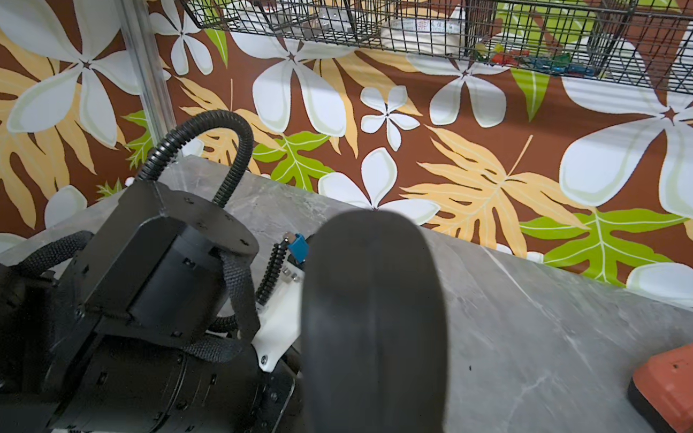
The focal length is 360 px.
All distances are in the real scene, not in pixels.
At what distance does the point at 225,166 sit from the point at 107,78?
243 mm

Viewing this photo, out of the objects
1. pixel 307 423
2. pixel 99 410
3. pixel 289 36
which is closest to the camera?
pixel 307 423

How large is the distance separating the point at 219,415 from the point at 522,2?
334 millimetres

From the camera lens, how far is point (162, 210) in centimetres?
17.8

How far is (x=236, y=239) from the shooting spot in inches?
8.18

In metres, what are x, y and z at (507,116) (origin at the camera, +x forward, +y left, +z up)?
(0.466, -0.216, 0.125)

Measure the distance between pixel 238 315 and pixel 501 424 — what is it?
0.284 metres

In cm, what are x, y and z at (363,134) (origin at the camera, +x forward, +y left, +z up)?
(58.1, -2.9, 12.5)

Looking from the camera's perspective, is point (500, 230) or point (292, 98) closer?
point (500, 230)

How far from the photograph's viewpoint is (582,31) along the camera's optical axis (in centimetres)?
35.1

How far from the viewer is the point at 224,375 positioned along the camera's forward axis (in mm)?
232

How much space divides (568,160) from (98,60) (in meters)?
0.768

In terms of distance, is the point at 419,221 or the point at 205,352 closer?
the point at 205,352

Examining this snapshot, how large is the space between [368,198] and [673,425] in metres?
0.457

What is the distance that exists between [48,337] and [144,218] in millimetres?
71

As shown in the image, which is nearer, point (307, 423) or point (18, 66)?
point (307, 423)

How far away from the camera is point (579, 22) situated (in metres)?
0.373

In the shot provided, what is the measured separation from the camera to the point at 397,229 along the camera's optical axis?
0.064m

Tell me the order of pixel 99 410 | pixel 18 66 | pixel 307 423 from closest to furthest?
pixel 307 423 < pixel 99 410 < pixel 18 66

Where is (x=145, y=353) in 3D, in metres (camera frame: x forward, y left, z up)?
(0.203, 0.108, -0.068)

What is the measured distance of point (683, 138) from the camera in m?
0.390

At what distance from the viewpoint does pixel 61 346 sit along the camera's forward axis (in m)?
0.171

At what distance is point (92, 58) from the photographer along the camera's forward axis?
629 millimetres
